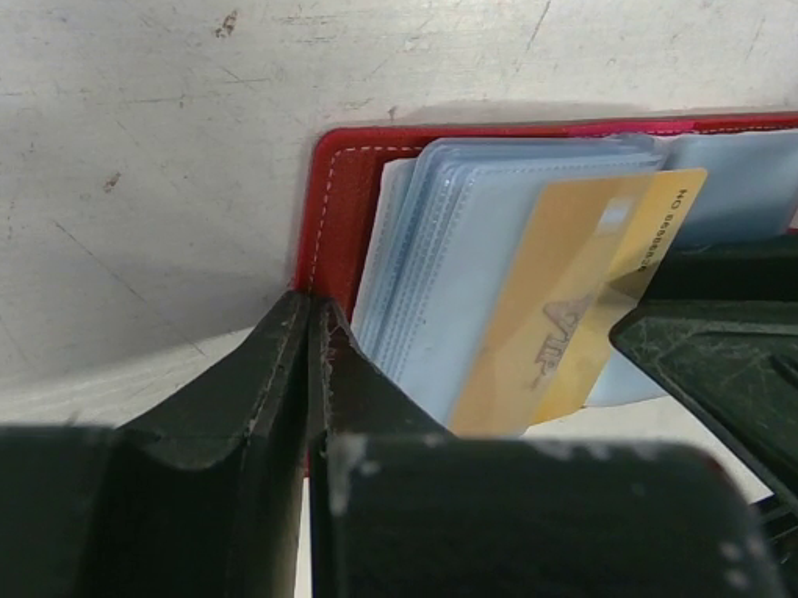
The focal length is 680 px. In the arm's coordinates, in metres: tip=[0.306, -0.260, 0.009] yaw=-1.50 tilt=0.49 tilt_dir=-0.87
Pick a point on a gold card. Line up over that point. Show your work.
Gold card: at (673, 191)
Spot straight below the gripper: (301, 297)
Gap right in the image ≈ 0.090 m
Gap up in the image ≈ 0.015 m
Image right, in the arm's axes = (cos(yaw), sin(yaw)) = (cos(-1.50), sin(-1.50)) = (0.071, -0.997)
Image up, in the arm's axes = (-sin(yaw), cos(yaw)) = (0.997, 0.071)
Move = gap right × image right + gap up × image up = 0.090 × (0.071, -0.997) + 0.015 × (0.997, 0.071) = (0.021, -0.089) m
Goal = tip + move = (0.306, -0.260) + (0.021, -0.089) = (0.327, -0.349) m
Distance to move = √(0.021² + (-0.089)²) = 0.091 m
Lined up before the move (within 0.02 m)? 0.091 ≥ 0.02, so no
